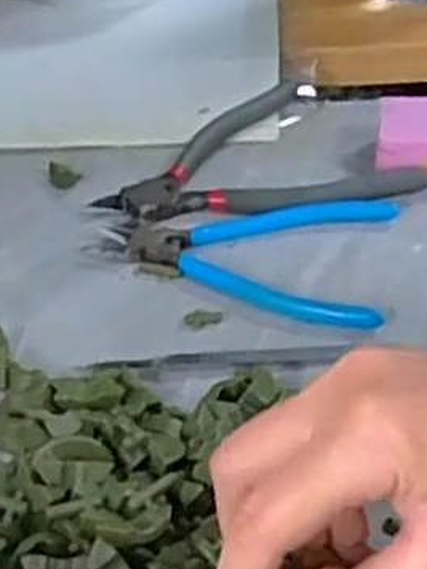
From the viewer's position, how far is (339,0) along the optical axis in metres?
0.787

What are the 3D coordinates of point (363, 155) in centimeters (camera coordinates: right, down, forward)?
(8.6, -7.3, 60.2)

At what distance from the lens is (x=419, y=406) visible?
28.1 cm

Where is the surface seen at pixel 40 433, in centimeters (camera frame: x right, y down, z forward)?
(-7.0, 6.0, 40.2)

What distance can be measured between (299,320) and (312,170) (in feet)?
0.475

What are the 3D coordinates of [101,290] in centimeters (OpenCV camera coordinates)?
(-5.5, 0.3, 49.7)

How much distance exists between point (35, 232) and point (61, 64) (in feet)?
0.674

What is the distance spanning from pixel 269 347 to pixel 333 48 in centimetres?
33.0

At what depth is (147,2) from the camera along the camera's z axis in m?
0.775

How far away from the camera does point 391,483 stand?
0.913 feet

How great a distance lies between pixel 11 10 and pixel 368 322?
0.459 meters

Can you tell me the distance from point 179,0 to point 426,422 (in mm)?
566

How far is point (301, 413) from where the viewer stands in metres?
0.309

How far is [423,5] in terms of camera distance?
769mm

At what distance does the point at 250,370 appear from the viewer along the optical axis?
428 mm

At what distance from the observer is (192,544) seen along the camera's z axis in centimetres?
34.5

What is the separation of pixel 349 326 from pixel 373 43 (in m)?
0.326

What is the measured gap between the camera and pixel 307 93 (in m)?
0.670
